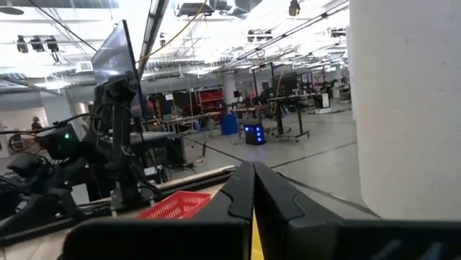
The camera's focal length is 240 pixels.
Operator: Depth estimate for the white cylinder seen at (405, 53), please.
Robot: Its depth is about 15.0cm.
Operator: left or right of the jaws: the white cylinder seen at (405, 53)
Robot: right
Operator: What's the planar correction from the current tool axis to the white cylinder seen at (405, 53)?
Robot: You'd move 10.3cm to the right and 5.0cm up.
